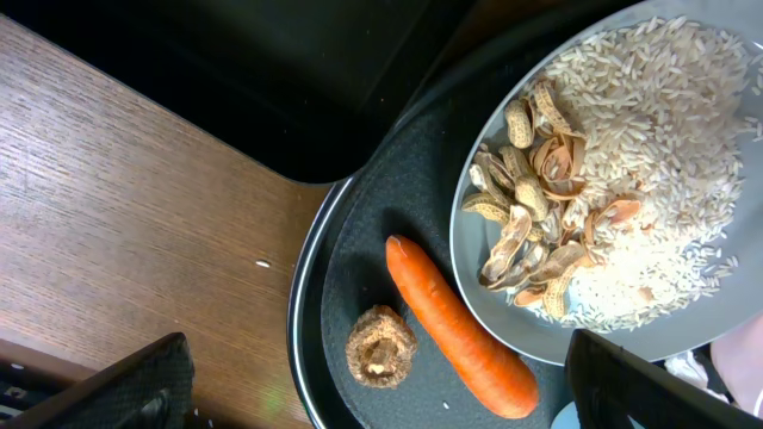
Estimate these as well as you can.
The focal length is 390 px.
<question>Suppose you drive the end effector forward by 11 centimeters. Would you still come up short of the brown scrap located at (380, 347)?</question>
<answer>nope</answer>
<question>Robot, how far are your fingertips from the carrot located at (459, 328)?</question>
<answer>10.8 centimeters</answer>
<question>Can you confirm the jaws are lined up with the brown scrap located at (380, 347) to within 4 centimeters?</question>
<answer>nope</answer>
